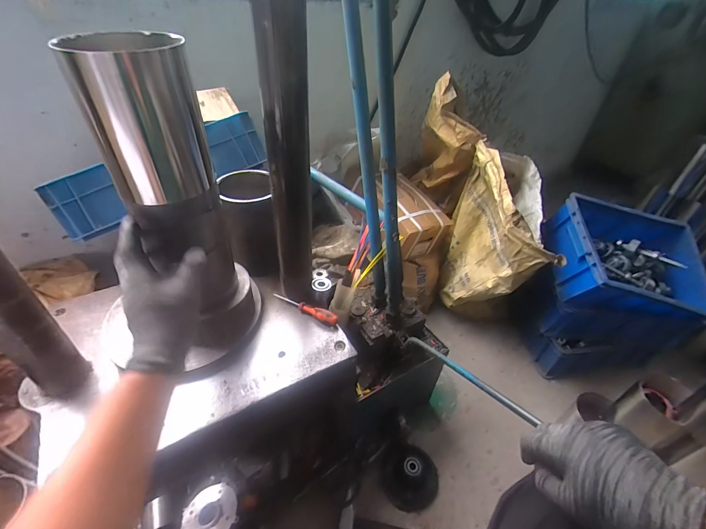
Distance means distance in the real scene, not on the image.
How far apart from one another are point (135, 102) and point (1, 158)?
0.761m

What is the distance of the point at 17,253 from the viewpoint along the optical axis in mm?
920

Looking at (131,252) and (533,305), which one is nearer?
(131,252)

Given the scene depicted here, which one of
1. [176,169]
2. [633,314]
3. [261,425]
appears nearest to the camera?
[176,169]

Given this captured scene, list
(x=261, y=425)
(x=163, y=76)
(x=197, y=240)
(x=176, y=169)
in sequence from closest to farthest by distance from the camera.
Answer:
(x=163, y=76) → (x=176, y=169) → (x=197, y=240) → (x=261, y=425)

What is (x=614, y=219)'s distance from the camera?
104.4 cm

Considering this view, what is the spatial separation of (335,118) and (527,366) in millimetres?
1084

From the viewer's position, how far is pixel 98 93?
0.354 m

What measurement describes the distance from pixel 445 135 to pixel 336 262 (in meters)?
0.561

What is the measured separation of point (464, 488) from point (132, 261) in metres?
0.914

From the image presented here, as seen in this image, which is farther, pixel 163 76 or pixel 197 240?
pixel 197 240

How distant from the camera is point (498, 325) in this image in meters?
1.302

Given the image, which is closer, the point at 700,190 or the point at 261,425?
the point at 261,425

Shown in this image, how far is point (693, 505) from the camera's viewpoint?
0.912 ft

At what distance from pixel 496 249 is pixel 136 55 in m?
0.956

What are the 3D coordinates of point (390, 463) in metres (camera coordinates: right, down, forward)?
(0.095, 0.504, 0.874)

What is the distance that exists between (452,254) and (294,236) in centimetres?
76.3

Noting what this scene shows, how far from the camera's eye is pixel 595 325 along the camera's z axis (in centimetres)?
103.5

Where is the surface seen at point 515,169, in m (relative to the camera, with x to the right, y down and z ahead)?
(0.527, -0.309, 1.115)

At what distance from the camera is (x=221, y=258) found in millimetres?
544

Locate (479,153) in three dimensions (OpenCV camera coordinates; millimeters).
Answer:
(371, -326, 1011)

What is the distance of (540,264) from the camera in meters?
0.898

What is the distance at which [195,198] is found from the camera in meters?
0.458
